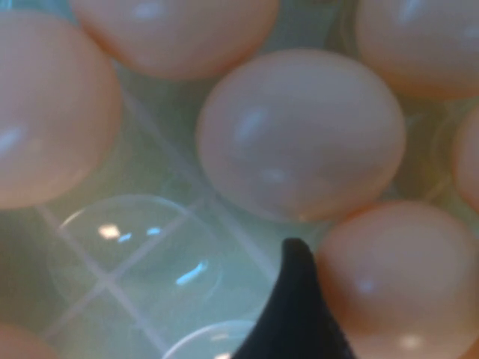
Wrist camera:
How far should the jaws open to grab the egg near [300, 140]?
A. 20.6 centimetres
B. 5.3 centimetres
C. 13.1 centimetres
D. 8.4 centimetres
B
depth from camera for the egg near [300, 140]
A. 5.9 centimetres
B. 10.8 centimetres
C. 1.8 centimetres
D. 3.2 centimetres
B
